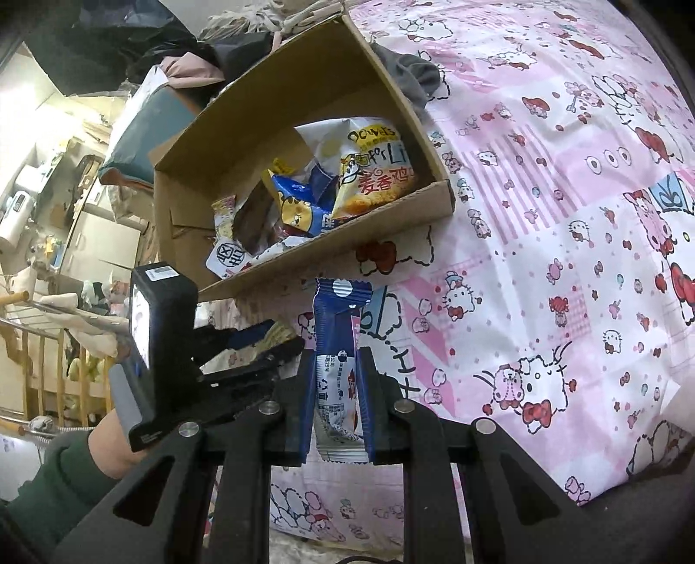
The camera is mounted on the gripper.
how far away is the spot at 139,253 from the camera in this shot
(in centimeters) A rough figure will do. about 214 centimeters
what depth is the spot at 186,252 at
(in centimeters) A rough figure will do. about 28 centimeters
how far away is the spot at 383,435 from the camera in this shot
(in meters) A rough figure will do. about 0.07 meters
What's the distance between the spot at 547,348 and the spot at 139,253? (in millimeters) about 2953 millimeters
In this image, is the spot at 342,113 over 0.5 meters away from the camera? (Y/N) N
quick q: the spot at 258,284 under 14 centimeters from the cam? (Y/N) N
